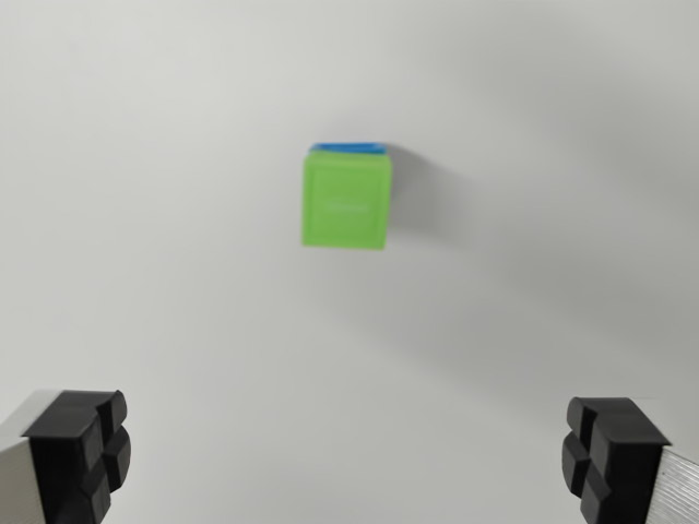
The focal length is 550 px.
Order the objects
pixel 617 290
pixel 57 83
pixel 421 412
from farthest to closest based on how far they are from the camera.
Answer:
pixel 421 412, pixel 617 290, pixel 57 83

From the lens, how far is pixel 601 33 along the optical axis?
413mm

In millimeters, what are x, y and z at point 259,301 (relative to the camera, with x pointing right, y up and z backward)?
(-84, -33, -472)

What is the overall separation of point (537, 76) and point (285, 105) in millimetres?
193

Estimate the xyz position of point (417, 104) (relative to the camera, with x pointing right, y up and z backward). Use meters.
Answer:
(0.046, 0.123, -0.427)

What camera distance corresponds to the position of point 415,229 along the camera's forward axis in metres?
0.455

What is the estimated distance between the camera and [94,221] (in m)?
0.452

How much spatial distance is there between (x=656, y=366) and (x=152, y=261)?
1.456ft

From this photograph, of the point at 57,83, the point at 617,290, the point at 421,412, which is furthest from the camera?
the point at 421,412

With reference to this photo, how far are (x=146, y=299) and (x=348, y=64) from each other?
0.837ft

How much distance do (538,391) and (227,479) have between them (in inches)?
11.75

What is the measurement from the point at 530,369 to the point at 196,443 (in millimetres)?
310

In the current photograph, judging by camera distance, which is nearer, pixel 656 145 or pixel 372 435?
pixel 656 145

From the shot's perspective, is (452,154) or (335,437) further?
(335,437)

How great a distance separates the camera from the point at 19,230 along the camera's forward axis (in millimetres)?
453

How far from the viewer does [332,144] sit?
43.0 centimetres

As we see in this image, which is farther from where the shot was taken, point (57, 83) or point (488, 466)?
point (488, 466)

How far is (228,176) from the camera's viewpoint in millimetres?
442

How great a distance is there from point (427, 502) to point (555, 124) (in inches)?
14.19

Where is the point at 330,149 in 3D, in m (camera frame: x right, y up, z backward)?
(-0.021, 0.086, -0.416)

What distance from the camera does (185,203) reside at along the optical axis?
1.471ft

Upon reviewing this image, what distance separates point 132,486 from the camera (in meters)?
0.522

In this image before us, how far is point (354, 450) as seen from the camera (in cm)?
51.3
